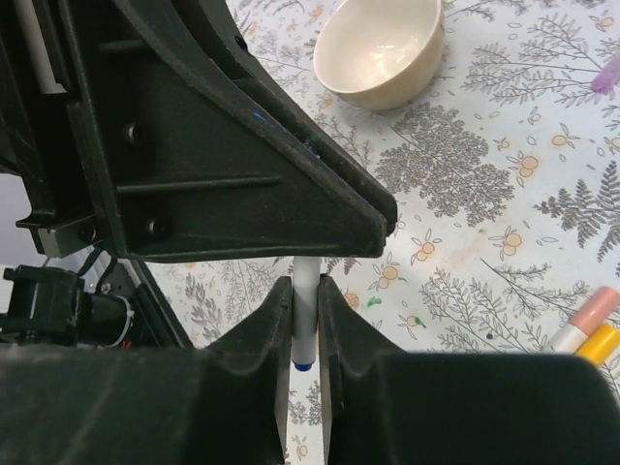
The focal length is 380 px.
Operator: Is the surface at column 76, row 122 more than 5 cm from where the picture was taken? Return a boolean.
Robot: true
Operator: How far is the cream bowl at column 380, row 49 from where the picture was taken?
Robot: approximately 36.4 cm
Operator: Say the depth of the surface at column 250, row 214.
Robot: approximately 11.6 cm
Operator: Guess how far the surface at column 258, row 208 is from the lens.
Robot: approximately 11.5 cm
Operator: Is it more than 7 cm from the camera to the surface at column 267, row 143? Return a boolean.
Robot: true
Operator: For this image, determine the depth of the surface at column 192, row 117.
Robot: approximately 10.8 cm
